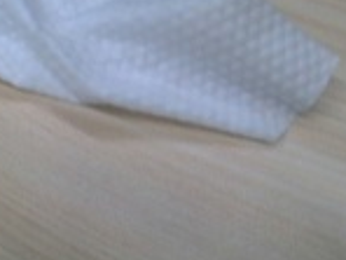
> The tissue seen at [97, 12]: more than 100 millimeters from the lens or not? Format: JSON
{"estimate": true}
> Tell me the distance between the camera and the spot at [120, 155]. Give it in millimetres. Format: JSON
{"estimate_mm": 142}
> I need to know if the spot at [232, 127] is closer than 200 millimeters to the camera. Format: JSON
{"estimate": true}
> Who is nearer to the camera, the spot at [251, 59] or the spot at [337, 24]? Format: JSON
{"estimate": "spot at [251, 59]"}
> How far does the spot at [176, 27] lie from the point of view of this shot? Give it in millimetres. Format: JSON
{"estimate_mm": 143}
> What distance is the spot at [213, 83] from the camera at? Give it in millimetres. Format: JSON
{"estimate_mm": 151}
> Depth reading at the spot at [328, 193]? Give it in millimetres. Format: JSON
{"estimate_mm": 139}
